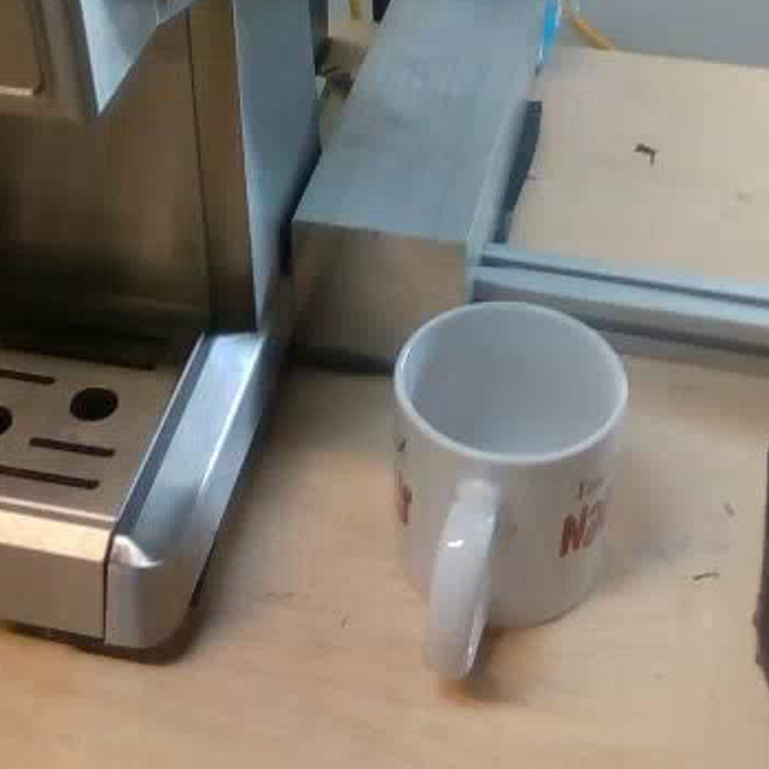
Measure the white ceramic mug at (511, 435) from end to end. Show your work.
Physical size ≈ 12.1 cm
Opposite edges: (506, 302), (520, 627)
Apparent size = √((520 − 506)² + (627 − 302)²) = 325 px
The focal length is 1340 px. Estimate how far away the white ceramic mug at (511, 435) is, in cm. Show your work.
Depth = focal length × physical size ÷ apparent size = 1340 × 12.1 ÷ 325 = 49.9 cm
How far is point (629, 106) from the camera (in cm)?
78.9
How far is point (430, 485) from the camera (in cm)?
47.0
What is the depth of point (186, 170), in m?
0.521
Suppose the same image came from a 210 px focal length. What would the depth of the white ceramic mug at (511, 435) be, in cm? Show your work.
Depth = focal length × physical size ÷ apparent size = 210 × 12.1 ÷ 325 = 7.8 cm
